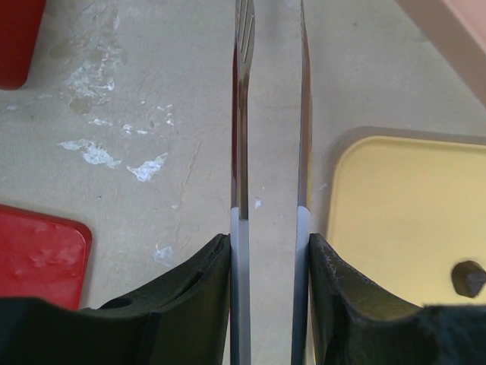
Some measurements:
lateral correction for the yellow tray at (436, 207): 137 millimetres right
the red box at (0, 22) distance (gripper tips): 197 millimetres
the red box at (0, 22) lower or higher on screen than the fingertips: higher
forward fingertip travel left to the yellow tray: 96 millimetres
